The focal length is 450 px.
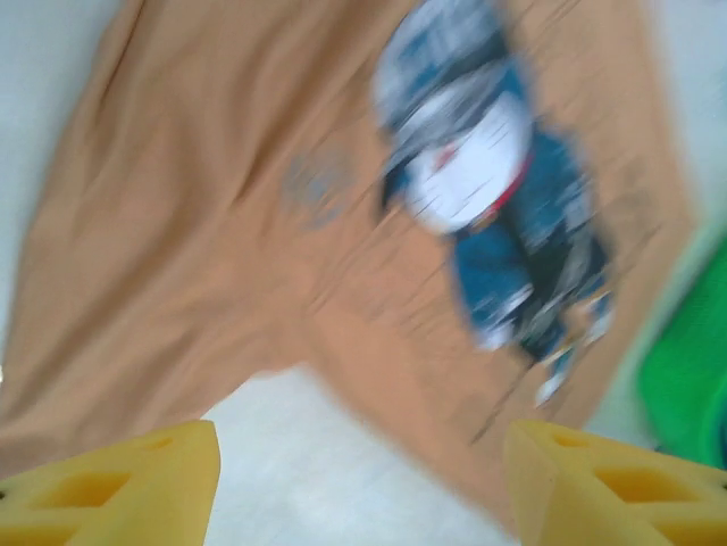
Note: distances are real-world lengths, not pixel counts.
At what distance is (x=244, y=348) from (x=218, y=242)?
0.062 metres

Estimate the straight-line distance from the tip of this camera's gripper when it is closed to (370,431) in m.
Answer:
0.241

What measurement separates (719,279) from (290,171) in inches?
23.66

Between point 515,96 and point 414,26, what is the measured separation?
3.98 inches

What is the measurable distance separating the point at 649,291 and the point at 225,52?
518mm

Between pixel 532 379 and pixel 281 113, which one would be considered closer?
pixel 281 113

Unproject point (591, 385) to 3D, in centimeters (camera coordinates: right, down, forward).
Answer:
(25.8, 12.1, 48.7)

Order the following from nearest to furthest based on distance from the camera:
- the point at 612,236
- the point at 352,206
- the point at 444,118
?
the point at 352,206 < the point at 444,118 < the point at 612,236

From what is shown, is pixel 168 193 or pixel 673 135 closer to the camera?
pixel 168 193

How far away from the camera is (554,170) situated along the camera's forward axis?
365 millimetres

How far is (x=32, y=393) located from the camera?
7.85 inches

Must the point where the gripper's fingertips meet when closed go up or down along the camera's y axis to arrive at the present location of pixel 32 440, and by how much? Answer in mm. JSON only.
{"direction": "down", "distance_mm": 42}

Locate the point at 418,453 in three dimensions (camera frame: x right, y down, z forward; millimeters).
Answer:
(49, 143, 355)

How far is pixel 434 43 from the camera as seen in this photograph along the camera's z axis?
0.273 m

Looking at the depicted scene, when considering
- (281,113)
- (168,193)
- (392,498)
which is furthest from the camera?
(392,498)

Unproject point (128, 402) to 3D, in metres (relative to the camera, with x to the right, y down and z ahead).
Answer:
(-0.115, 0.064, 0.224)

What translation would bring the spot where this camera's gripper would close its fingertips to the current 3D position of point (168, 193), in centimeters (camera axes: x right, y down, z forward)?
(-9.0, -7.3, 11.9)

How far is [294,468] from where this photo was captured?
291 millimetres

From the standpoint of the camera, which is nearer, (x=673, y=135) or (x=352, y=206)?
(x=352, y=206)

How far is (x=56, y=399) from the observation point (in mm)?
205

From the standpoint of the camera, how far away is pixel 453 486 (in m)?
0.392

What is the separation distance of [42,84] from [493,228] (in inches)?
11.24

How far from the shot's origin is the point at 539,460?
0.076m

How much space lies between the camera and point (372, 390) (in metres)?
0.312

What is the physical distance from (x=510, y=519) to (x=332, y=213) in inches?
15.49

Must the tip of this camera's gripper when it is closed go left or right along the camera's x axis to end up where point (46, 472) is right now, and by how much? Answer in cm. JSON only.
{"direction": "left", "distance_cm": 5.0}

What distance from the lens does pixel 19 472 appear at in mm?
204
